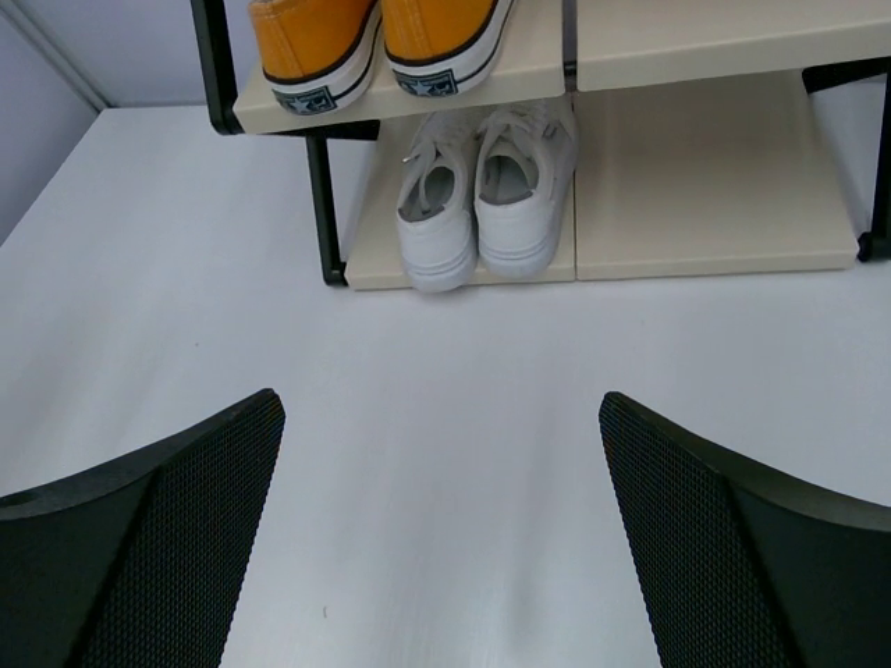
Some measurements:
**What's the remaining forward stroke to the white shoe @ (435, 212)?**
Approx. 11.3 inches.

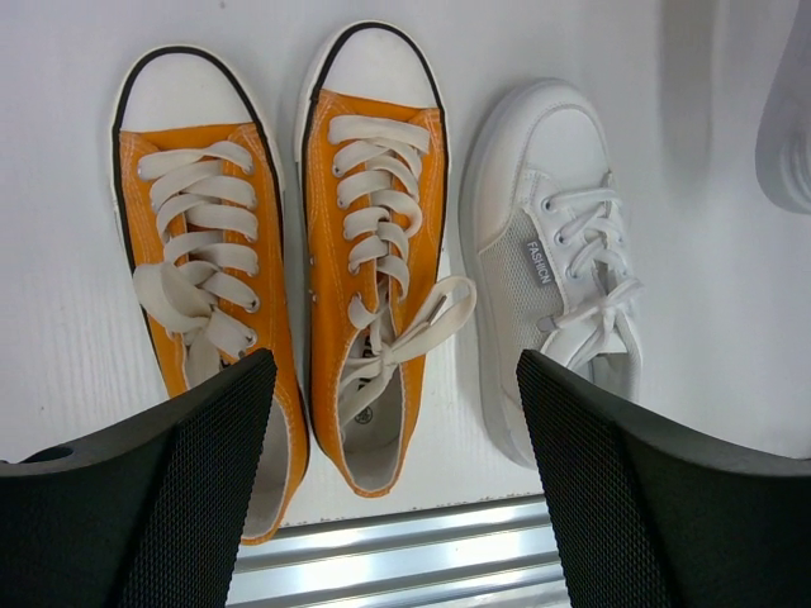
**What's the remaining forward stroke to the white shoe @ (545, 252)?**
Approx. 4.5 inches.

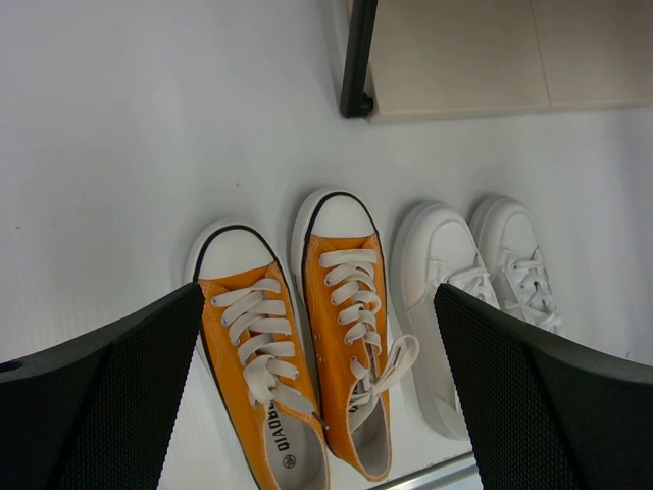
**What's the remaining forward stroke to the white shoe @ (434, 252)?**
Approx. 6.2 inches.

